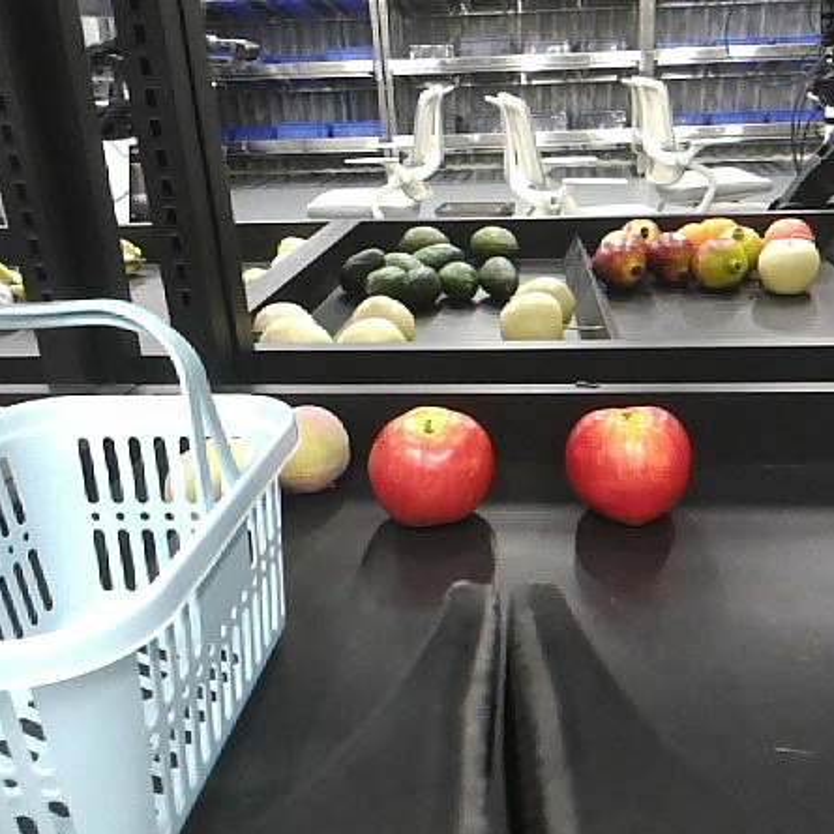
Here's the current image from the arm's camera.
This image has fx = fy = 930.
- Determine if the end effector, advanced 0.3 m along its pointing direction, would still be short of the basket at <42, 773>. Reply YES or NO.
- NO
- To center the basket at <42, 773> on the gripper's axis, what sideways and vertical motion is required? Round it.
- left: 0.18 m, down: 0.20 m
